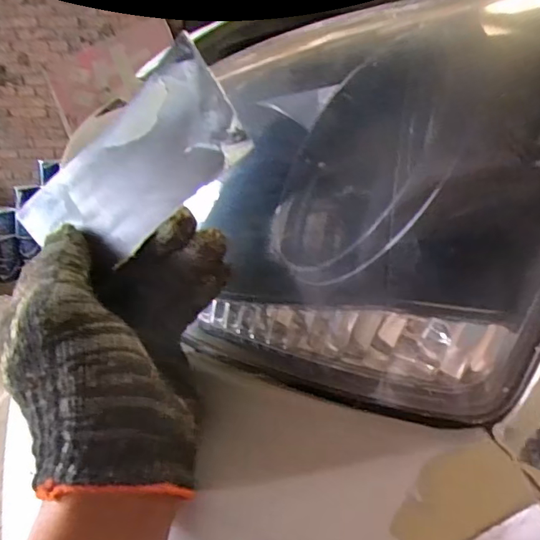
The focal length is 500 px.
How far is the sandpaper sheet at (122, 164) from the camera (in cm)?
23.4
